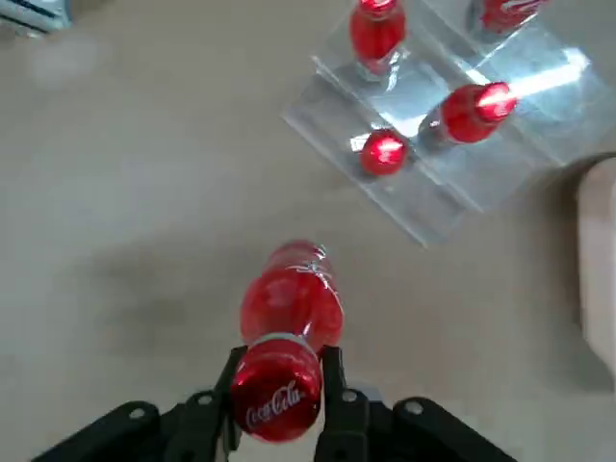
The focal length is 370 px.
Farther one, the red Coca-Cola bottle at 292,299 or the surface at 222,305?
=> The surface at 222,305 is the more distant one.
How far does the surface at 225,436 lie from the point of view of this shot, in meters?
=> I'd estimate 0.110 m.
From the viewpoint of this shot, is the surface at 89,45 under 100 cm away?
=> Yes.
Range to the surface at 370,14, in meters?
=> 0.309 m.
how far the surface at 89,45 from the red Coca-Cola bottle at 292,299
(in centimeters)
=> Approximately 64.1 cm.
